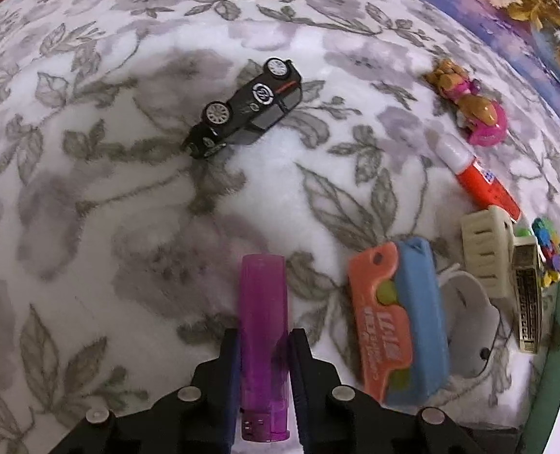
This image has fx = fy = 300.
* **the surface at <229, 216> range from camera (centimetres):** 13.9
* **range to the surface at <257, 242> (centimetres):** 13.7
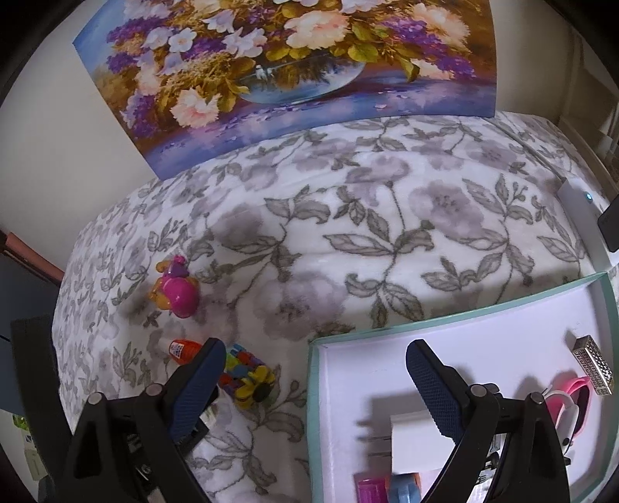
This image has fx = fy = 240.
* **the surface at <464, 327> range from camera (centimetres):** 14.6
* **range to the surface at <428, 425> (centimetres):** 10.7
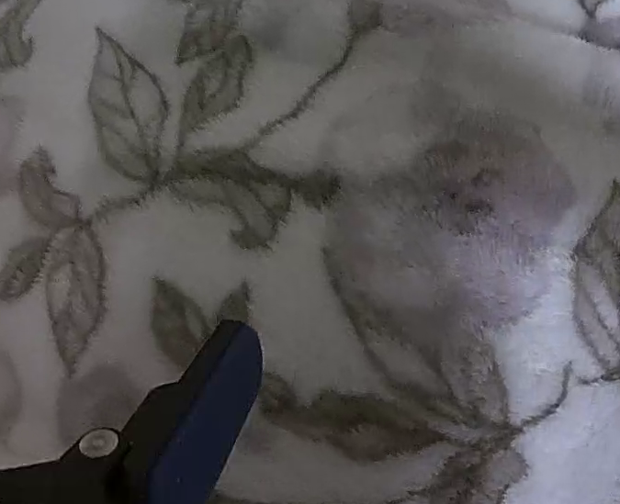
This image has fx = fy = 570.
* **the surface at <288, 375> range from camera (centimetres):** 14.1
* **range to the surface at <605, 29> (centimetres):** 13.9
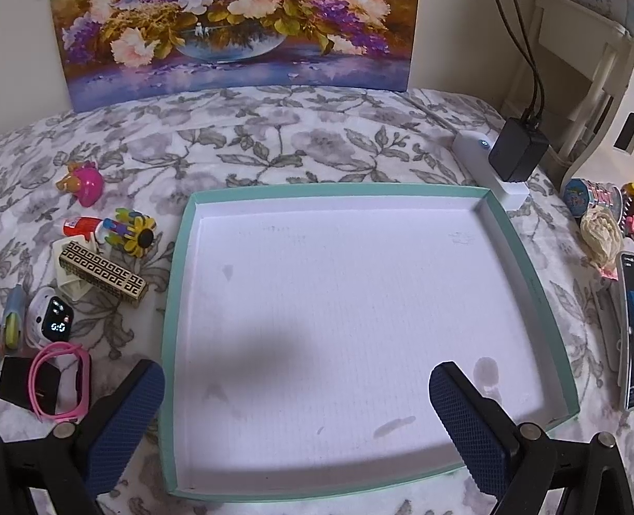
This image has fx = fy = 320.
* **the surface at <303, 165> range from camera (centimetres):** 32.8
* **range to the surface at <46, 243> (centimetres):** 24.9
